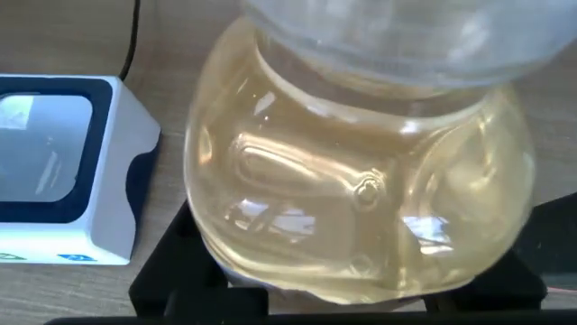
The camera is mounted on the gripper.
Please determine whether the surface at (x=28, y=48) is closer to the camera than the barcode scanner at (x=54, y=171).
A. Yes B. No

B.

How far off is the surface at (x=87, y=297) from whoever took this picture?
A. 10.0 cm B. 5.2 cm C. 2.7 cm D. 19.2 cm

D.

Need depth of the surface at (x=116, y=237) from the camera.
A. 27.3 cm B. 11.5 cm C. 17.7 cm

C.

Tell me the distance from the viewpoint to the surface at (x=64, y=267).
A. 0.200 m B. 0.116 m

A.

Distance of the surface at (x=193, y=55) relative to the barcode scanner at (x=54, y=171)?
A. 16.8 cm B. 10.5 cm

A.

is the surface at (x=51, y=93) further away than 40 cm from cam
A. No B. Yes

A.

